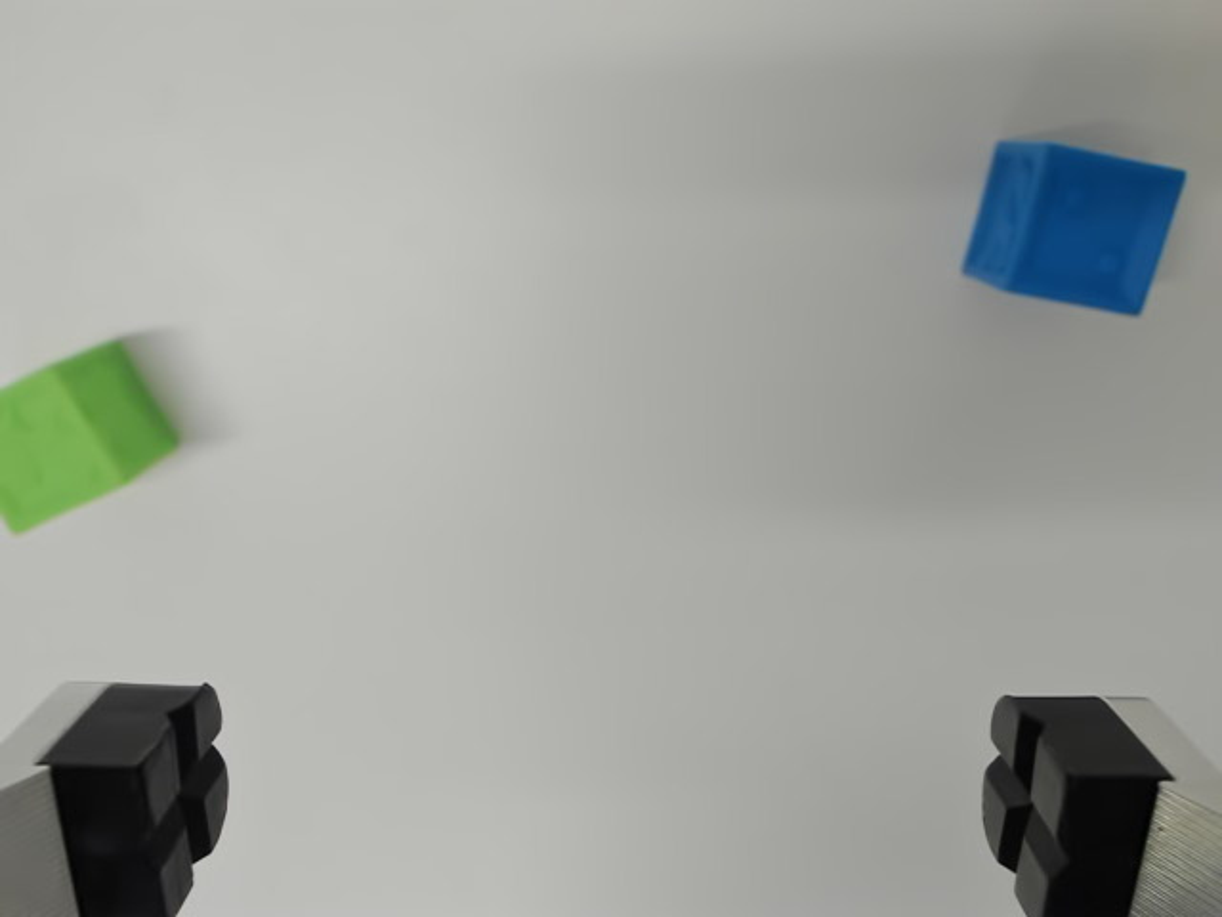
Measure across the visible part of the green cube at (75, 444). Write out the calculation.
Physical size ≈ 5.4 cm
Edges: (40, 369), (99, 495)
Size in pixels = sqrt((99 - 40)^2 + (495 - 369)^2) = 139 px
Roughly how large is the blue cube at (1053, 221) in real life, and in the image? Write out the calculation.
Physical size ≈ 6.9 cm
Edges: (981, 206), (1163, 246)
Size in pixels = sqrt((1163 - 981)^2 + (246 - 206)^2) = 186 px
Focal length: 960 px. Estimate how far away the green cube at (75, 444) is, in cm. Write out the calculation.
Depth = focal length * physical size / size in pixels = 960 * 5.4 / 139 = 37.3 cm
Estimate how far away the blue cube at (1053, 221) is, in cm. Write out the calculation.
Depth = focal length * physical size / size in pixels = 960 * 6.9 / 186 = 35.6 cm
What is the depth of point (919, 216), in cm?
40.6
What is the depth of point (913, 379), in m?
0.426
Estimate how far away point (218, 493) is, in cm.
44.7
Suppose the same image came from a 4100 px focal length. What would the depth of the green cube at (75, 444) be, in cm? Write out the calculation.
Depth = focal length * physical size / size in pixels = 4100 * 5.4 / 139 = 159.3 cm
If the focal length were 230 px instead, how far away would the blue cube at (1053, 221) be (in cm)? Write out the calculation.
Depth = focal length * physical size / size in pixels = 230 * 6.9 / 186 = 8.5 cm
